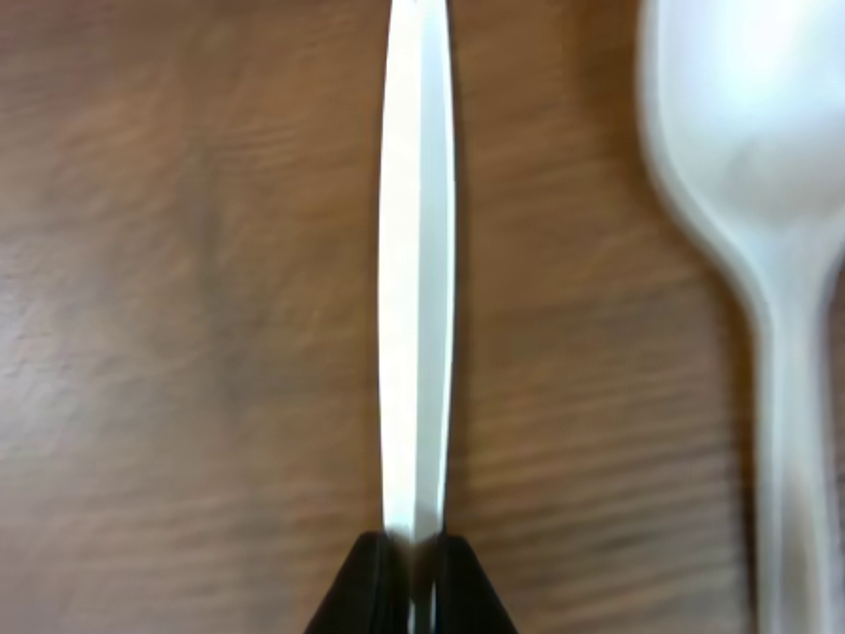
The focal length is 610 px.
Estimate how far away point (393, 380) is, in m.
0.096
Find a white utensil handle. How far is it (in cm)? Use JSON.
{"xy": [800, 587], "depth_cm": 9.6}
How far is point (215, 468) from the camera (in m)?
0.099
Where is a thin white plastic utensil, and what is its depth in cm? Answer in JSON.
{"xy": [787, 83], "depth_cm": 8.2}
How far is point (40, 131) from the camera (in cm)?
9.6
